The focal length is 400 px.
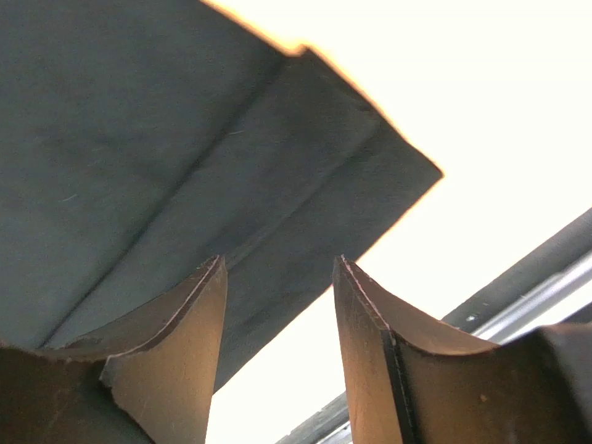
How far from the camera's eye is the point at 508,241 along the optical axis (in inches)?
8.40

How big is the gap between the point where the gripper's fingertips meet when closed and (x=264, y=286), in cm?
9.0

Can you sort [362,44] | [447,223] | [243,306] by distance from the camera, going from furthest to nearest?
[243,306], [447,223], [362,44]

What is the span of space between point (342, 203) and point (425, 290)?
7.2 centimetres

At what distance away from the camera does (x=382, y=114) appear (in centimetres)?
18.9

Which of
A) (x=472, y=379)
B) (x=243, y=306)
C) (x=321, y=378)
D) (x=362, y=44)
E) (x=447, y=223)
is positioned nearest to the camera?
(x=472, y=379)

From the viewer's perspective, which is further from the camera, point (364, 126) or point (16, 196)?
point (16, 196)

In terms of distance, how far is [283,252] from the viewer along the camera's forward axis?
0.225 m

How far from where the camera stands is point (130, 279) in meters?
0.240

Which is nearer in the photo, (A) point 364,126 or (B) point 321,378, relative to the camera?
(A) point 364,126

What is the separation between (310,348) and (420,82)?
0.550ft

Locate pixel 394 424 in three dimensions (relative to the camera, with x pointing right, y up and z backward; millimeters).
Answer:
(17, -35, -69)

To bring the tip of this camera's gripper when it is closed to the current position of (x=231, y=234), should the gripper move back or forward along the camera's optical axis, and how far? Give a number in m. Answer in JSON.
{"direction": "forward", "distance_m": 0.073}

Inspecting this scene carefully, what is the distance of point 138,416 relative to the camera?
0.201 ft

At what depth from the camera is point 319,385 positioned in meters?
0.269

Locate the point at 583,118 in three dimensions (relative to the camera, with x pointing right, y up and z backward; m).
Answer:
(0.131, 0.047, -0.184)

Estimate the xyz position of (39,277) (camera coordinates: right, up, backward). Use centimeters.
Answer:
(-16.3, -3.6, -24.5)

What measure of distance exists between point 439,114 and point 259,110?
84mm

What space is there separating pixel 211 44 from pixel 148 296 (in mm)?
153

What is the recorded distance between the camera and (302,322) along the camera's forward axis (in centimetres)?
24.6

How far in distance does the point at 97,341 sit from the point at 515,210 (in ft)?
0.663

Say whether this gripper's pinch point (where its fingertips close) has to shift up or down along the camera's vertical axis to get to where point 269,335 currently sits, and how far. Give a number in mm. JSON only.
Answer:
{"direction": "down", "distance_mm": 55}

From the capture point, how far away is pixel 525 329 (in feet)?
0.787

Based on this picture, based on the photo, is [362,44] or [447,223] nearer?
[362,44]

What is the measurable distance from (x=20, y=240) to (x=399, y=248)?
0.225m

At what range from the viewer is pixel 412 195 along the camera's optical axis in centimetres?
20.6

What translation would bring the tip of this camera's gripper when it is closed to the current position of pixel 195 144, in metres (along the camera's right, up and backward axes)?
(-0.045, 0.056, -0.051)
